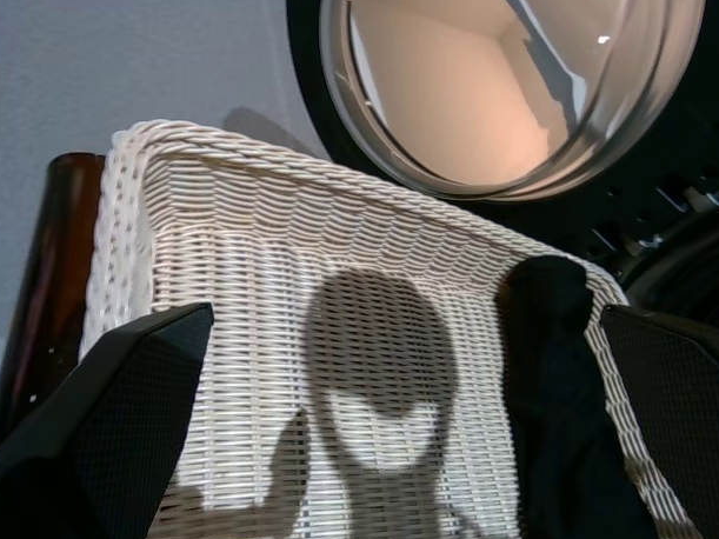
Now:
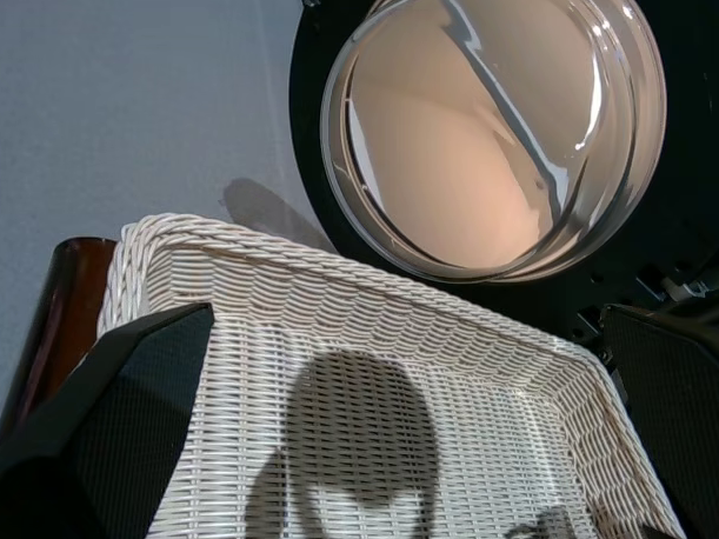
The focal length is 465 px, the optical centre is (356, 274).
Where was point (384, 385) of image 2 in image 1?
[395, 303]
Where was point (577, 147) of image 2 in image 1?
[600, 41]
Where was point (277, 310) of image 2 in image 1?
[282, 226]
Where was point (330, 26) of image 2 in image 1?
out of view
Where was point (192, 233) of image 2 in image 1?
[188, 141]
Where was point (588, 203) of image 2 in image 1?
[607, 111]
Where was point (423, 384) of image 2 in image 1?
[434, 302]
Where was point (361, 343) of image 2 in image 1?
[371, 261]
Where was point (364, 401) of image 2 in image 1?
[375, 324]
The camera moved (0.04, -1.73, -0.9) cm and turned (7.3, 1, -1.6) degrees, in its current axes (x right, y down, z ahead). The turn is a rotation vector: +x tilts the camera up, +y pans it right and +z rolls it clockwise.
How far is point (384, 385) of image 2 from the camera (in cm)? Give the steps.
Same point in image 1: (395, 303)
Lens distortion: small
Corrected for the turn = (395, 303) rotated by (-7.3, -1, 1.6) degrees = (386, 364)
Shift in y = 364 - 385 = -21 px
Pixels from centre = 364 - 274 = 90 px
Depth = (focal length · move down - pixels from centre · move ahead) / shift = (465 · (-1.73) - 90 · (-0.9)) / (-21) = (-804.45 - (-81)) / (-21) = -723.45 / (-21) = 34.5 cm
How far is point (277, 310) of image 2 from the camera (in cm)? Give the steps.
Same point in image 1: (282, 226)
Lens distortion: small
Corrected for the turn = (282, 226) rotated by (-7.3, -1, 1.6) degrees = (275, 283)
Shift in y = 283 - 310 = -27 px
Pixels from centre = 283 - 274 = 9 px
Depth = (focal length · move down - pixels from centre · move ahead) / shift = (465 · (-1.73) - 9 · (-0.9)) / (-27) = (-804.45 - (-8.1)) / (-27) = -796.35 / (-27) = 29.5 cm
